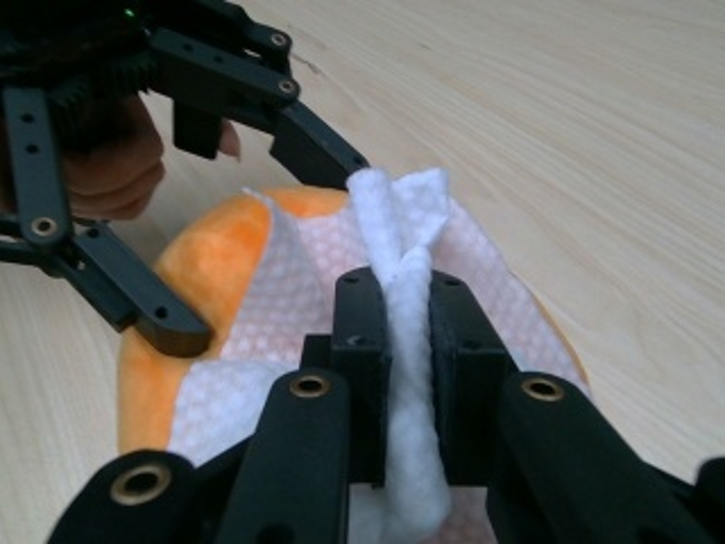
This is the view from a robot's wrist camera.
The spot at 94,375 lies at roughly 20.7 cm from the camera.
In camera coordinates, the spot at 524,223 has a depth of 25.0 cm.
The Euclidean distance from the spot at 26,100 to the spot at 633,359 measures 22.5 cm.
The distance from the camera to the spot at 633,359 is 19.7 cm.
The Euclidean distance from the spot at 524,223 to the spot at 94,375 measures 21.2 cm.
